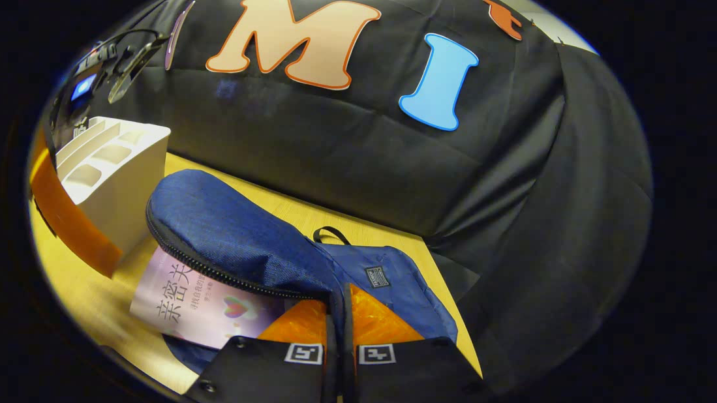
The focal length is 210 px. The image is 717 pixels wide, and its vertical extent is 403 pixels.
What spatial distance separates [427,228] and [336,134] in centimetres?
41.0

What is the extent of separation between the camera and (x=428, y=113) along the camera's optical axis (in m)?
0.450

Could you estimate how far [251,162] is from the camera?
0.484 metres

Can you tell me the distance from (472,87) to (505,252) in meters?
0.648

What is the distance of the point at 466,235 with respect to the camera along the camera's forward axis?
637 millimetres

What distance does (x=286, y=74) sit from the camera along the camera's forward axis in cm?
37.5

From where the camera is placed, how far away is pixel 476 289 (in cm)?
69.2

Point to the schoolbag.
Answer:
(231,238)

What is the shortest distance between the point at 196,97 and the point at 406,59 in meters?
0.550

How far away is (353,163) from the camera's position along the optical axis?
0.503 metres

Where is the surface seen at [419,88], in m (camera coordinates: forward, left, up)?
(0.417, -0.151, 0.303)

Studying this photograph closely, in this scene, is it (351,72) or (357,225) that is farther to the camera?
(357,225)

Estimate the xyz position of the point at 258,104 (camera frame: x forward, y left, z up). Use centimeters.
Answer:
(40.9, 23.3, 26.3)

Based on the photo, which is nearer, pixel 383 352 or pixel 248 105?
pixel 383 352

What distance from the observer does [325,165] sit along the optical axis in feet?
1.645

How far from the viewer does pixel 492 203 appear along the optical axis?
1.899 feet

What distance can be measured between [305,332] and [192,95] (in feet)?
2.089

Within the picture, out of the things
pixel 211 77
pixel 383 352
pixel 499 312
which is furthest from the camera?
pixel 499 312
